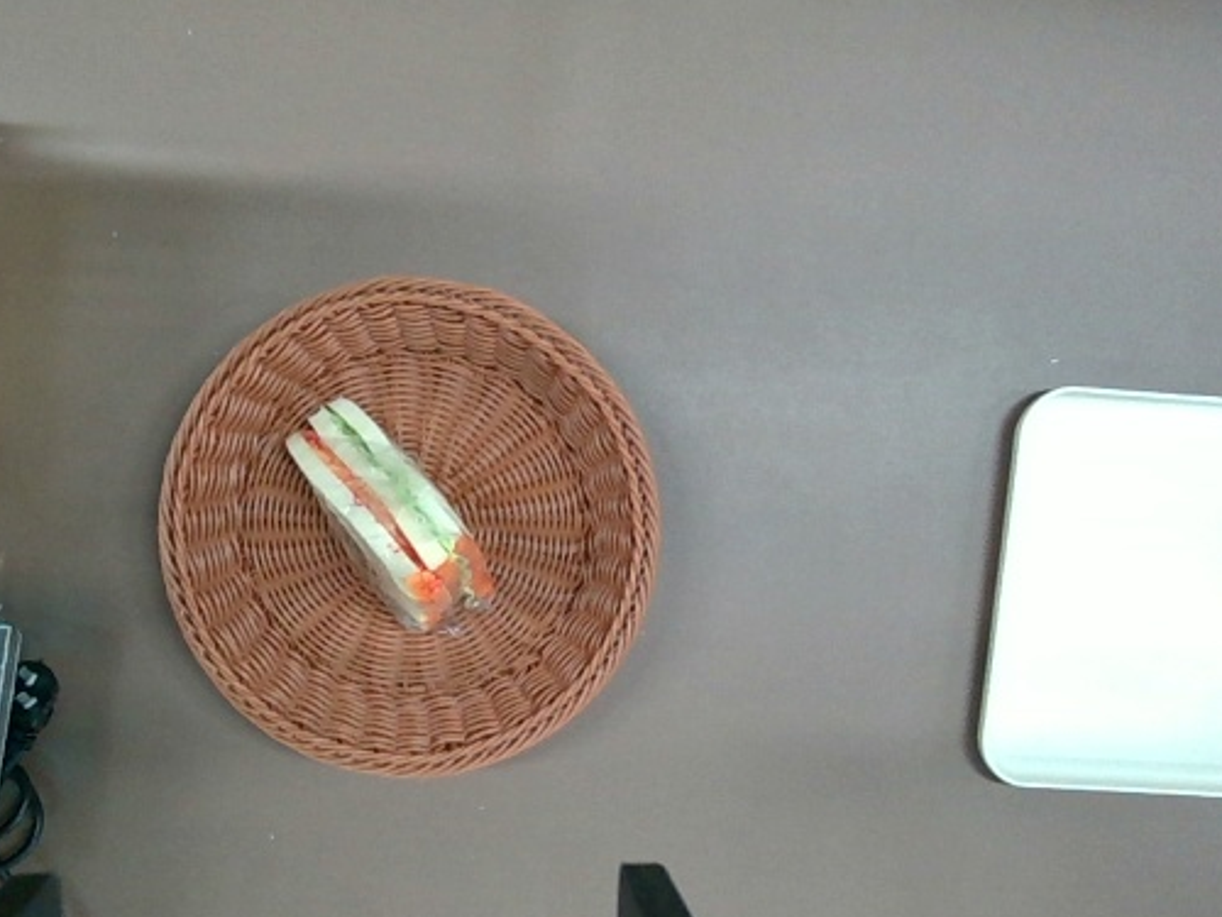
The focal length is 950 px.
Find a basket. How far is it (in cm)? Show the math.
Pixel: (560, 666)
Edge pixels: (157, 528), (658, 528)
Size in pixels = 658 - 157 = 501 px
Physical size: about 29.2 cm
Distance from the camera = focal length * physical size / size in pixels = 950 * 29.2 / 501 = 55.4 cm
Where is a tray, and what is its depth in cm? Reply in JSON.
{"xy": [1123, 690], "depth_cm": 63.0}
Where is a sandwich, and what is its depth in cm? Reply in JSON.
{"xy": [394, 519], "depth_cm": 49.9}
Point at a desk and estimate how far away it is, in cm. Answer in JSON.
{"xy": [793, 226], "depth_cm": 59.8}
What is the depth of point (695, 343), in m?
0.603
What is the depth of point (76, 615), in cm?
61.0
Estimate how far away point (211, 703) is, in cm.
61.8
